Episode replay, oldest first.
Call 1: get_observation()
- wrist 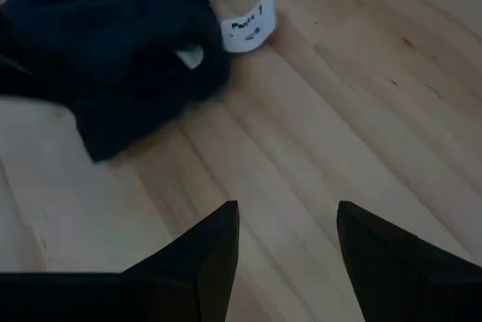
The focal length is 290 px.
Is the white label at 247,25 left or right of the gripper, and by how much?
2.3 centimeters left, more or less.
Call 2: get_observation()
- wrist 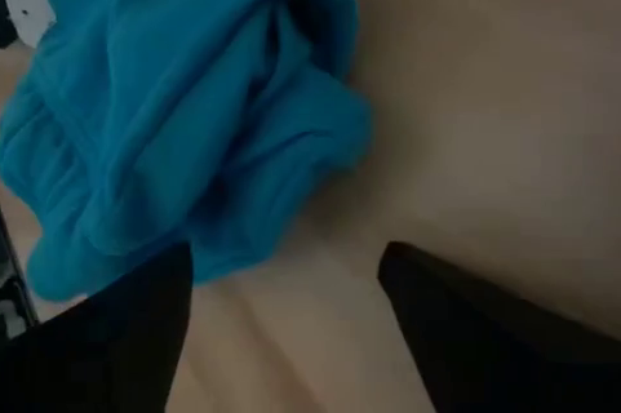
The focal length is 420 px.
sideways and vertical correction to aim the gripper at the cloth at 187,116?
Approximately 2.6 centimeters left and 3.6 centimeters up.
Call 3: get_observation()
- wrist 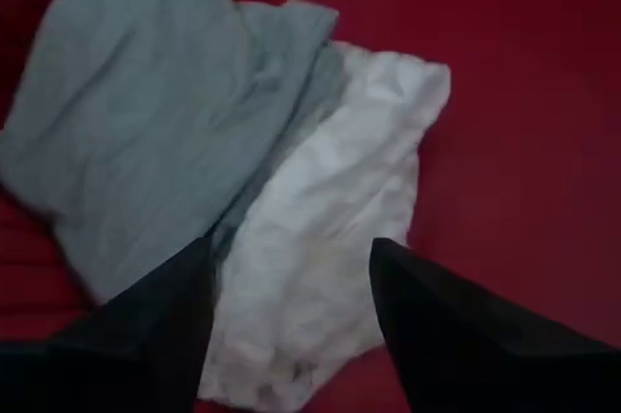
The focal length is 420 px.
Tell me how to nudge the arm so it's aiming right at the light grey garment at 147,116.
Move 7.5 centimeters left and 0.5 centimeters up.
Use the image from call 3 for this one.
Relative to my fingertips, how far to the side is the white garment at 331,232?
For the white garment at 331,232: 2.6 centimeters right.
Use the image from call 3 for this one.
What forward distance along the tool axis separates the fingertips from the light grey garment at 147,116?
That'd be 15.0 centimeters.
